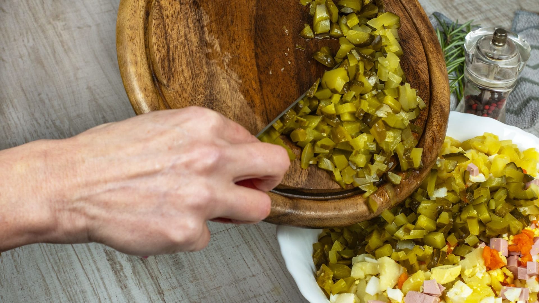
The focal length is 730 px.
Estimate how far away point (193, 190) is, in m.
0.475
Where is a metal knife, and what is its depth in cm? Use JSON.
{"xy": [287, 110], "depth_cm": 63.3}
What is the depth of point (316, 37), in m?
0.681
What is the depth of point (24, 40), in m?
0.868
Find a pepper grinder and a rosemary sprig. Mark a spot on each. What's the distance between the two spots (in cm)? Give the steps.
Pepper grinder: pixel (491, 70), depth: about 80.5 cm
Rosemary sprig: pixel (454, 52), depth: about 90.9 cm
Offset across the image: about 3.8 cm
Depth offset = 90.9 - 80.5 = 10.4 cm
Straight-line distance = sqrt(offset across the image^2 + depth offset^2) = sqrt(3.8^2 + 10.4^2) = 11.1 cm
